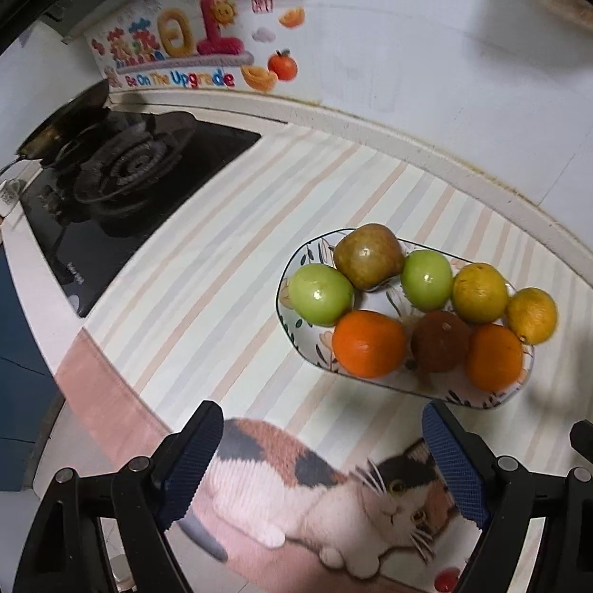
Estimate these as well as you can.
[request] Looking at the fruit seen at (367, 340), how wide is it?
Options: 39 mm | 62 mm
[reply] 62 mm
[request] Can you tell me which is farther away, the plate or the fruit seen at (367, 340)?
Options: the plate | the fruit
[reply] the plate
